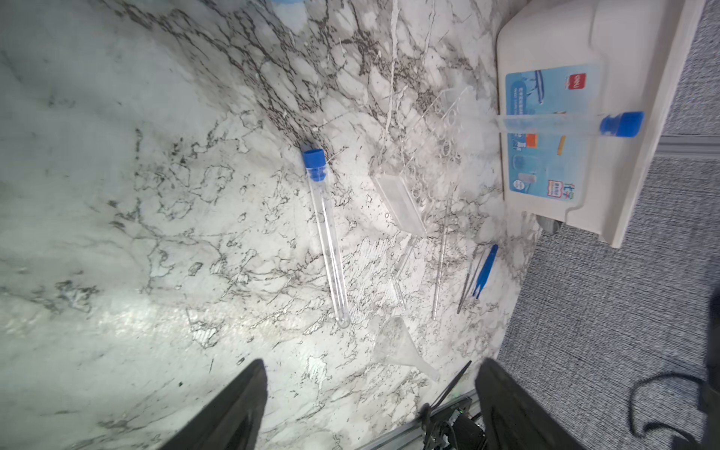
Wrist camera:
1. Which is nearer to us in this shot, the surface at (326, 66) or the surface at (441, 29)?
The surface at (326, 66).
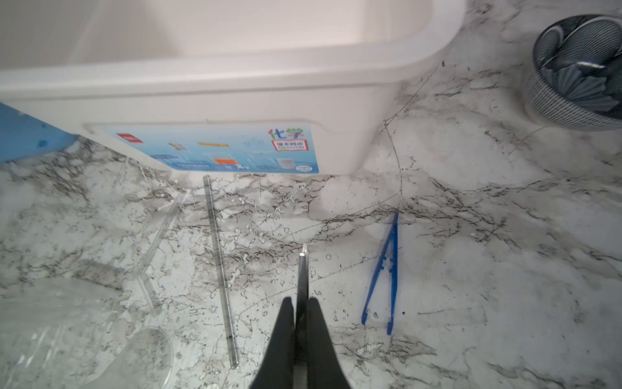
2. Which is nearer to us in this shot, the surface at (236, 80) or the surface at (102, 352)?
The surface at (236, 80).
